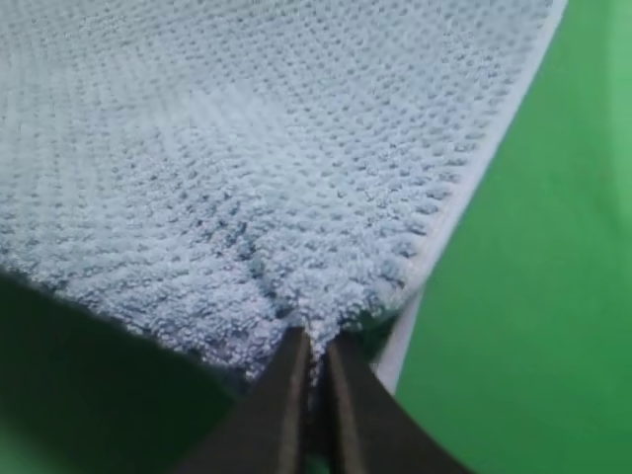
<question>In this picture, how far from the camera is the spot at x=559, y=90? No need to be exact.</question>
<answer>roughly 31 cm</answer>
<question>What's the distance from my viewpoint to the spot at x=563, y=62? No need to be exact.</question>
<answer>roughly 31 cm</answer>
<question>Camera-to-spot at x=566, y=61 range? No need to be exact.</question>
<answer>roughly 31 cm</answer>
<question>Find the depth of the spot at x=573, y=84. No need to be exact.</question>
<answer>roughly 31 cm</answer>
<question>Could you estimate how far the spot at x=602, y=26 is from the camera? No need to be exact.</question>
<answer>roughly 32 cm</answer>
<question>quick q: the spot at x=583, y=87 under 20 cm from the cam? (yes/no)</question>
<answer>no</answer>
